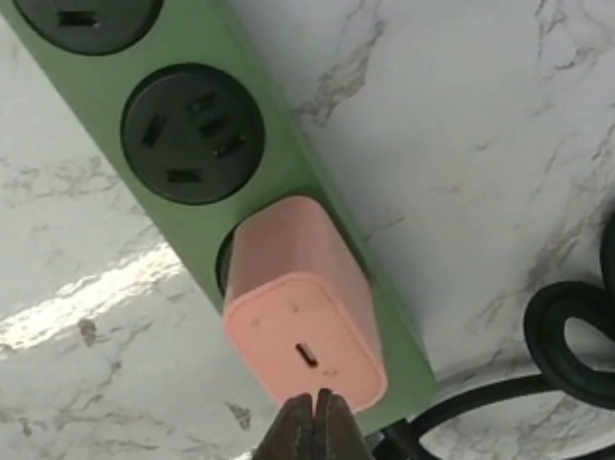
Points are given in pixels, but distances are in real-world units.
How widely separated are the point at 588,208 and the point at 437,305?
5.9 centimetres

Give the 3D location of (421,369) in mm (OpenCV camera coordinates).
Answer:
(35, 43, 231)

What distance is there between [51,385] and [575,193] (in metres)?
0.189

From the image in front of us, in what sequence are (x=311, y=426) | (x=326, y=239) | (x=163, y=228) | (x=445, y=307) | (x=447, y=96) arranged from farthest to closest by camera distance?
1. (x=445, y=307)
2. (x=447, y=96)
3. (x=163, y=228)
4. (x=326, y=239)
5. (x=311, y=426)

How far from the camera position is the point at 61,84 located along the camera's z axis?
0.195 meters

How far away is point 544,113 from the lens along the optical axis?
0.238 metres

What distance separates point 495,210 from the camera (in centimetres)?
24.9

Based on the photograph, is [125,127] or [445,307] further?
[445,307]

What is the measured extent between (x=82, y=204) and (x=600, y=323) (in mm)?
173

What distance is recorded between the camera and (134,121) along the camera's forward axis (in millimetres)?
196

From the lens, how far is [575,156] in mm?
244

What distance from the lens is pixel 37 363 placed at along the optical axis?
258mm

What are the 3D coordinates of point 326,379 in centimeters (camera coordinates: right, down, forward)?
(0.5, 3.6, 17.8)

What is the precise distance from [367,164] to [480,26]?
51mm

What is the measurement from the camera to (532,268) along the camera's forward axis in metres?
0.259

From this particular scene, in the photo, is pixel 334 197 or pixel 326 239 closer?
pixel 326 239

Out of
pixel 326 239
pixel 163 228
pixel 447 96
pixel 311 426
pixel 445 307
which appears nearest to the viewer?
pixel 311 426

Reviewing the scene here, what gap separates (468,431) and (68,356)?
0.491 ft

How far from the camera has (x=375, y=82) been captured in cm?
23.1

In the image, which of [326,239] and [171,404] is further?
[171,404]

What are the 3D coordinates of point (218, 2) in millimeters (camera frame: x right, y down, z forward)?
(-22, -54, 192)

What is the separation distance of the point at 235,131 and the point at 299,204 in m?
0.025

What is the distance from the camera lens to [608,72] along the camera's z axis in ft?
0.770
